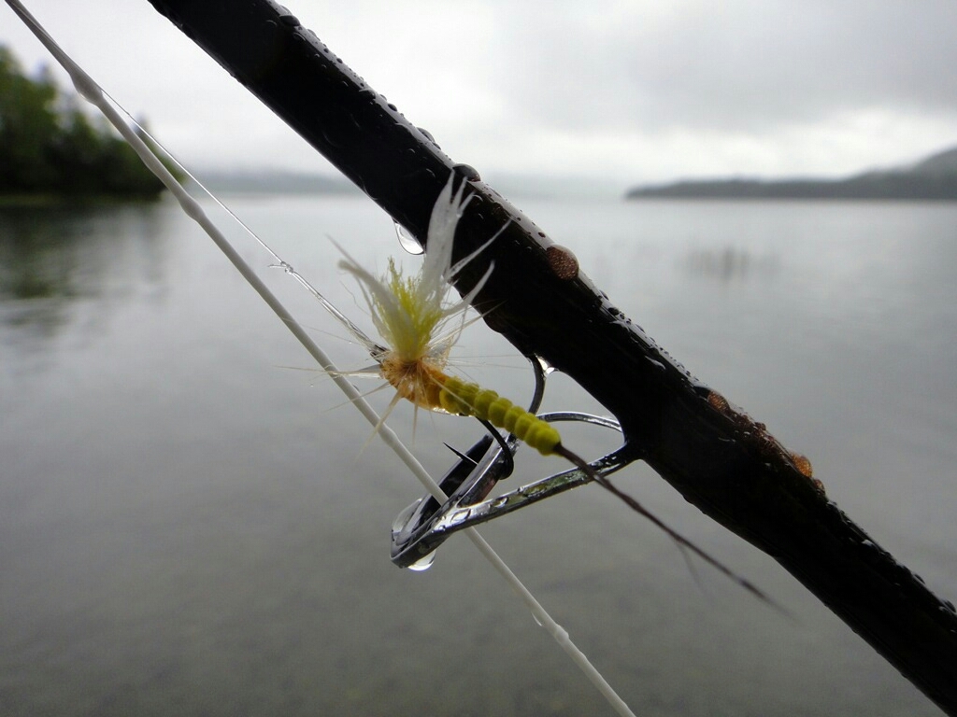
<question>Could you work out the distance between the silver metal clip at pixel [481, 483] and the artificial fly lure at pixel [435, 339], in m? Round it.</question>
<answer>approximately 0.01 metres</answer>
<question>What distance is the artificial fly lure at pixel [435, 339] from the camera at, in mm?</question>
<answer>approximately 58 millimetres</answer>
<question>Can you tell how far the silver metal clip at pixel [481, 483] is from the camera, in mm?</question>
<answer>approximately 57 millimetres</answer>
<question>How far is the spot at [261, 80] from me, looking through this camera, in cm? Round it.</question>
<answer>approximately 5 centimetres</answer>
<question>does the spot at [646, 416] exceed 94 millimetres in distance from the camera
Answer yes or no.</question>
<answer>no</answer>
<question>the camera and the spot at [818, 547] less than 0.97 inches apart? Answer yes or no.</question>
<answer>no</answer>
